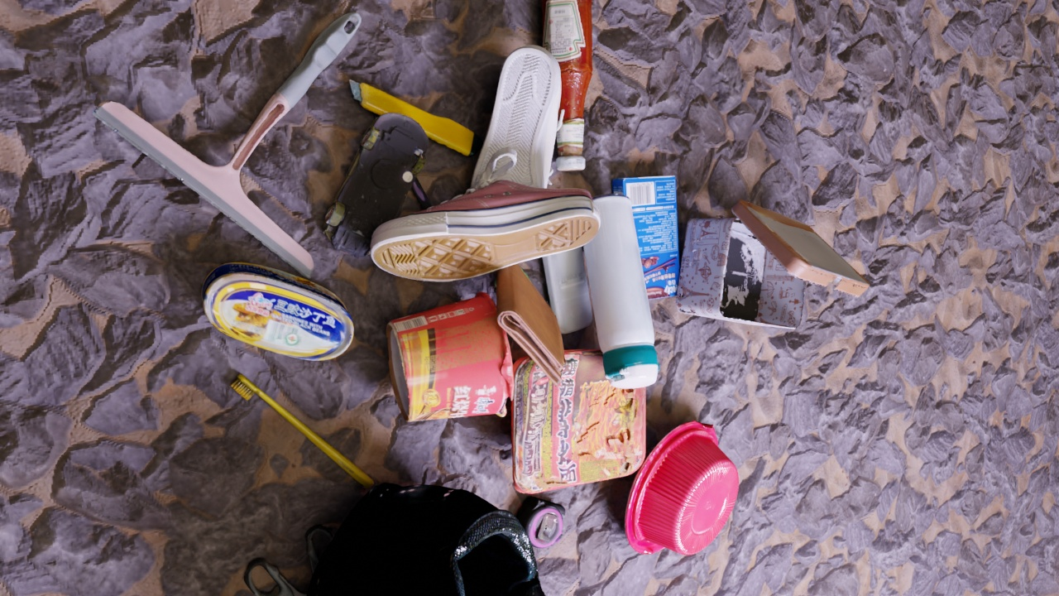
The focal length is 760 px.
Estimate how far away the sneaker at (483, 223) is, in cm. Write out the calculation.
Opposite edges: (372, 259), (592, 198)
True span across the line of sight ≈ 23.9 cm
Span in the image = √((592 - 372)² + (259 - 198)²) = 228 px
Depth = focal length × true span / span in the image = 760 × 23.9 / 228 = 79.7 cm
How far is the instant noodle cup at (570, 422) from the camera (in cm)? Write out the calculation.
Opposite edges: (576, 350), (576, 485)
True span across the line of sight ≈ 16.4 cm
Span in the image = 485 - 350 = 135 px
Depth = focal length × true span / span in the image = 760 × 16.4 / 135 = 92.3 cm
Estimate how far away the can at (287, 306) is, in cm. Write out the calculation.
Opposite edges: (202, 288), (354, 336)
True span across the line of sight ≈ 15.8 cm
Span in the image = √((354 - 202)² + (336 - 288)²) = 159 px
Depth = focal length × true span / span in the image = 760 × 15.8 / 159 = 75.5 cm
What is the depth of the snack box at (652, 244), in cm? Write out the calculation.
Opposite edges: (645, 176), (651, 299)
True span across the line of sight ≈ 15.8 cm
Span in the image = √((651 - 645)² + (299 - 176)²) = 123 px
Depth = focal length × true span / span in the image = 760 × 15.8 / 123 = 97.6 cm
